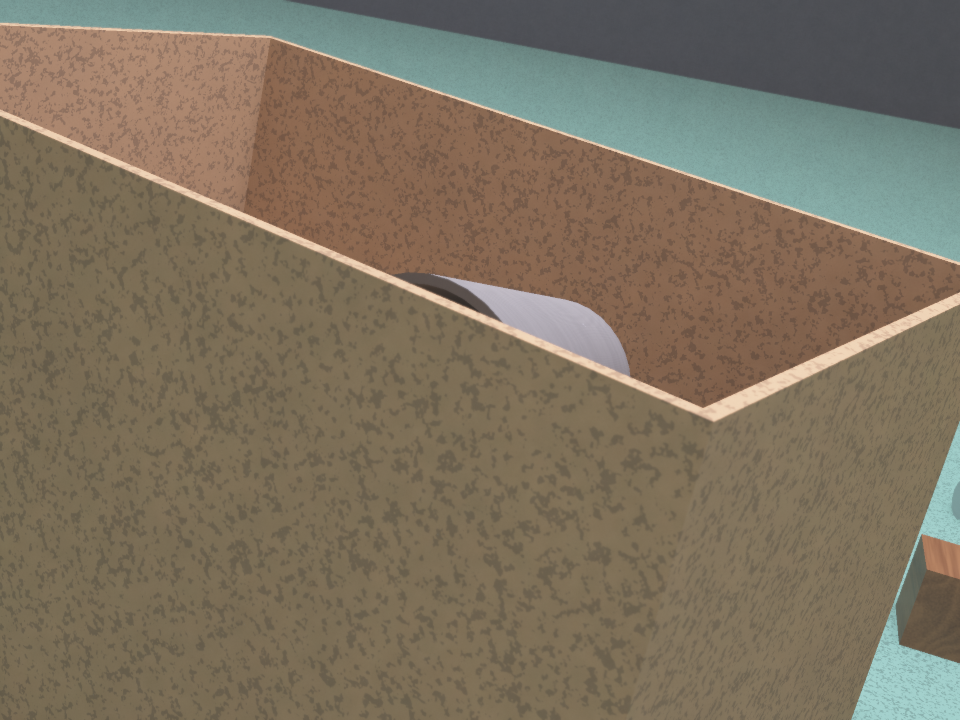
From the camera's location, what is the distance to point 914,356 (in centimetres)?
40.7

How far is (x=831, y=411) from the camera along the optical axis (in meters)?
0.35

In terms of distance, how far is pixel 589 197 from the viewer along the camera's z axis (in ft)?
1.90

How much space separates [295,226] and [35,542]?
0.952 ft

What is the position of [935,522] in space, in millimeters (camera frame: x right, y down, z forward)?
(290, 103, 840)

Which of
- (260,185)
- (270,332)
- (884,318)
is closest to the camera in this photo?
(270,332)

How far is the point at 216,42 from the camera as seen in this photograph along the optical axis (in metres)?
0.64

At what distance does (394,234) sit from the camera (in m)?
0.64

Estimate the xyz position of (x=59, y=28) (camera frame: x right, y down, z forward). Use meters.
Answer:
(-0.179, -0.141, 0.562)

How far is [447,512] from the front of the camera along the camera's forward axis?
323mm

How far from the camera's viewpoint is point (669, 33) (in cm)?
299.6

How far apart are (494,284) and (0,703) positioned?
28.1cm

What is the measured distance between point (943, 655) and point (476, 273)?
0.31 meters

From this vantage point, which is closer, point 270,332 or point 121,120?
point 270,332

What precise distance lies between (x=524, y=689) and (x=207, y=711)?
11.6 cm

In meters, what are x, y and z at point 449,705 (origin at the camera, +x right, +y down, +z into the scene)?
(-0.008, 0.087, 0.333)

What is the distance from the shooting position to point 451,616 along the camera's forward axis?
328mm

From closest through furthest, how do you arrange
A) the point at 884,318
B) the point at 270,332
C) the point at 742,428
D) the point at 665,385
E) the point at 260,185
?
the point at 742,428 < the point at 270,332 < the point at 884,318 < the point at 665,385 < the point at 260,185

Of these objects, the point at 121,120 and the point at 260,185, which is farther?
the point at 260,185

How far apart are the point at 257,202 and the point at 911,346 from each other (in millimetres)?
390

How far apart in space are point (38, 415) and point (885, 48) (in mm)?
3030

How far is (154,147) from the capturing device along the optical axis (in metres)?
0.63
